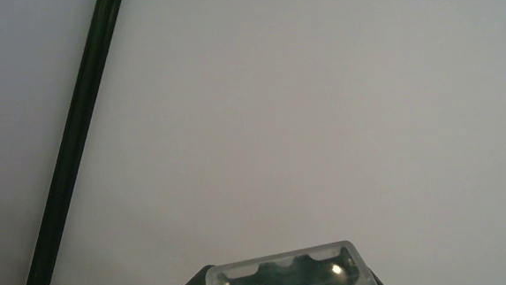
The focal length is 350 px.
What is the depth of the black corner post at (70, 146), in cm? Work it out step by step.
True size ≈ 4.1 cm
Edges: (60, 144), (82, 150)
Size in pixels = √((82 − 60)² + (150 − 144)²) = 23 px
Depth = focal length × true size ÷ size in pixels = 350 × 4.1 ÷ 23 = 62.4 cm
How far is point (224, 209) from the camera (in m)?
0.513
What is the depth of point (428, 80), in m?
0.396
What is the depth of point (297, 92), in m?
0.468
